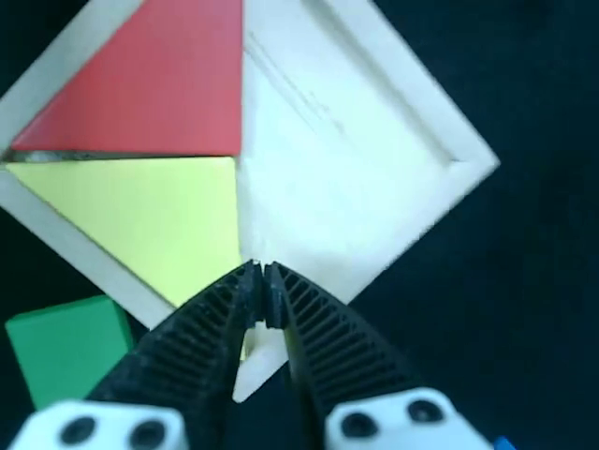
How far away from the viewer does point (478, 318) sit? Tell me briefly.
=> Maybe 15.8 cm.
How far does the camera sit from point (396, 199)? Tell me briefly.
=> 14.5 cm.
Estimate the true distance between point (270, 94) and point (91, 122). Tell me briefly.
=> About 5.4 cm apart.
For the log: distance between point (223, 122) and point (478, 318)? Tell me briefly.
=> Looks like 11.5 cm.
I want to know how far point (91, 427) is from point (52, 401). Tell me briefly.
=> approx 8.1 cm
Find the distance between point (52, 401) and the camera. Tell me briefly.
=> Roughly 13.6 cm from the viewpoint.
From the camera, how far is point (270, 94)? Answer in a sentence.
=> It's 13.5 cm away.
